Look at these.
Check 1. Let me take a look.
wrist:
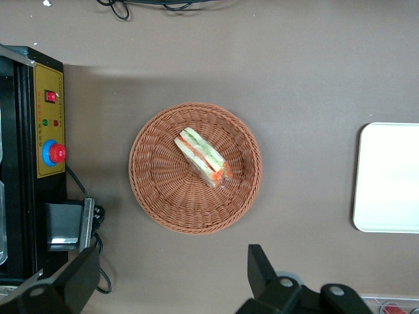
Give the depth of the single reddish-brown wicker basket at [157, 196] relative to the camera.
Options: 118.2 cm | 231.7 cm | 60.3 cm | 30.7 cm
60.3 cm

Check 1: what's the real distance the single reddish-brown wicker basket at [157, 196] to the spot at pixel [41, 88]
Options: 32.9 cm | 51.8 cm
32.9 cm

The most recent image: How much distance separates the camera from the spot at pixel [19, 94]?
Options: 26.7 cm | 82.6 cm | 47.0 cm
47.0 cm

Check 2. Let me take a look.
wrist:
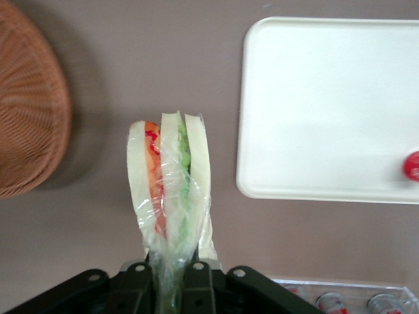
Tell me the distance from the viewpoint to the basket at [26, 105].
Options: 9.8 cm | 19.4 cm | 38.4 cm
38.4 cm

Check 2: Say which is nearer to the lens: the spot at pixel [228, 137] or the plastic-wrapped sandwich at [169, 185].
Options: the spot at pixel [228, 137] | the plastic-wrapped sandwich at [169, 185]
the plastic-wrapped sandwich at [169, 185]

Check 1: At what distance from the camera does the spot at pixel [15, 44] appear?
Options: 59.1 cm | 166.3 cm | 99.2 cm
59.1 cm

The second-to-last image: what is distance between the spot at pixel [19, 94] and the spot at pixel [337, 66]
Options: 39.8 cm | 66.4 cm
66.4 cm

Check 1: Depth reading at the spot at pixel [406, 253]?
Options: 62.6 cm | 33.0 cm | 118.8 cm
62.6 cm

